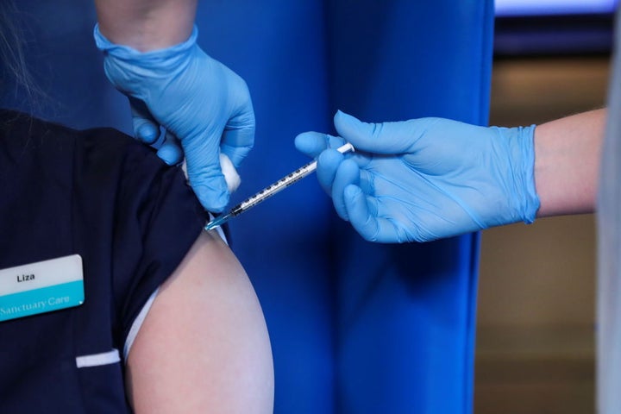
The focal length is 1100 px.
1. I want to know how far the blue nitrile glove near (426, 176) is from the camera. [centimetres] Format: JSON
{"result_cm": 81.2}
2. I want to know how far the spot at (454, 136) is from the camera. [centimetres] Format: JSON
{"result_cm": 78.7}
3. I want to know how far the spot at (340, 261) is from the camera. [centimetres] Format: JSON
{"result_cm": 96.0}
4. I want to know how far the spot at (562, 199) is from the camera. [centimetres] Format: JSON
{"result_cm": 79.1}
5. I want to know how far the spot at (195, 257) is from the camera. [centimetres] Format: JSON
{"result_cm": 73.7}
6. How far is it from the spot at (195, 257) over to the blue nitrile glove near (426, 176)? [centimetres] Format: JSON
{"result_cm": 18.7}
